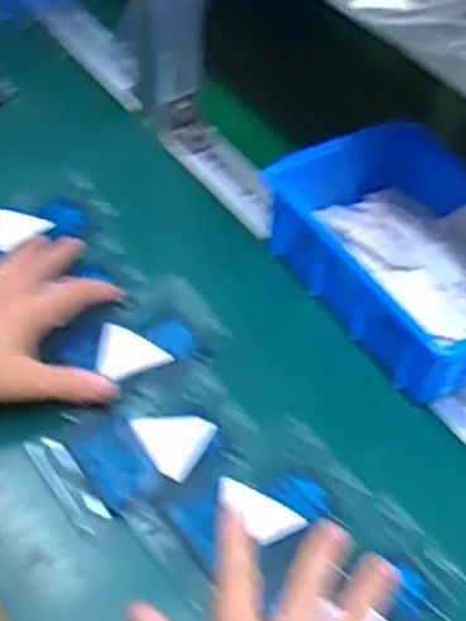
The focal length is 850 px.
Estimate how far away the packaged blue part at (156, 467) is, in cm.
53.6
